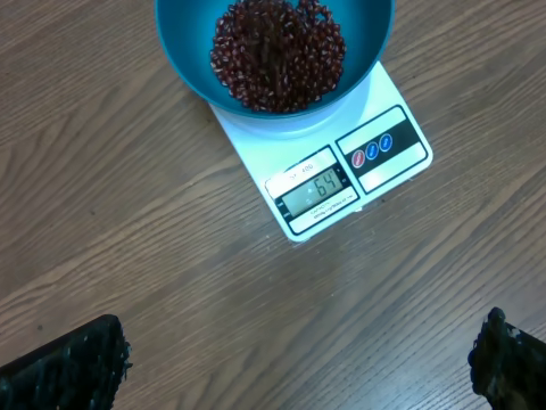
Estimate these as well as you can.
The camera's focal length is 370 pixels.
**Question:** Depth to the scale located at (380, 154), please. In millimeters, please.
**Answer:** roughly 325 millimeters

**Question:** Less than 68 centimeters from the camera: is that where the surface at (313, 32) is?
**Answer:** yes

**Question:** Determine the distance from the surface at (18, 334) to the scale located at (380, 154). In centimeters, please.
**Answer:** roughly 37.3 centimeters

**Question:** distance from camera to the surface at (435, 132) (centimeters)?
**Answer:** roughly 33.9 centimeters

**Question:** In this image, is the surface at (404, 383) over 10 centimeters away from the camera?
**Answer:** yes

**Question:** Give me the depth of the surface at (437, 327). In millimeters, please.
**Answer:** roughly 325 millimeters

